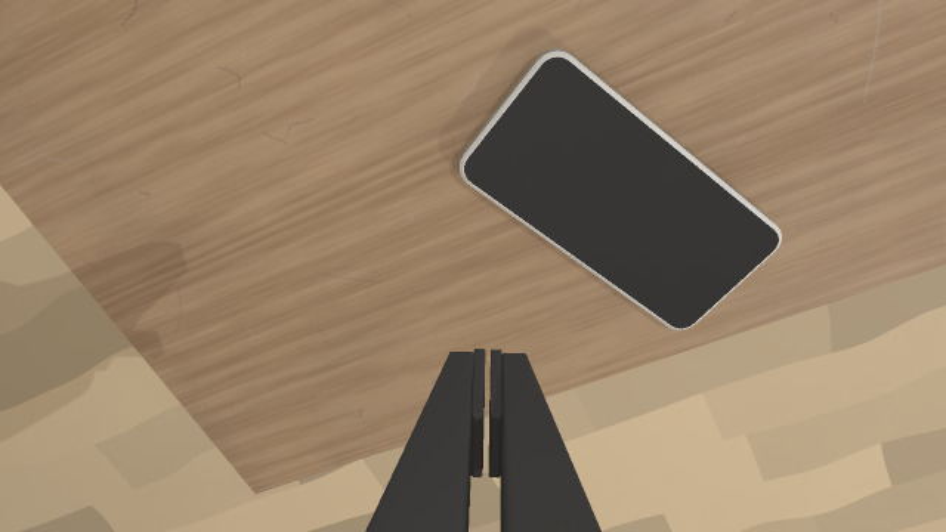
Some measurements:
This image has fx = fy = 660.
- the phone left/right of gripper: right
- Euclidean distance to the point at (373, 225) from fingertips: 21 centimeters
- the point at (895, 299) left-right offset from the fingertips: right by 20 centimeters
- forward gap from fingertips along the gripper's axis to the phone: 19 centimeters
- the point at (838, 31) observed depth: 27 centimeters
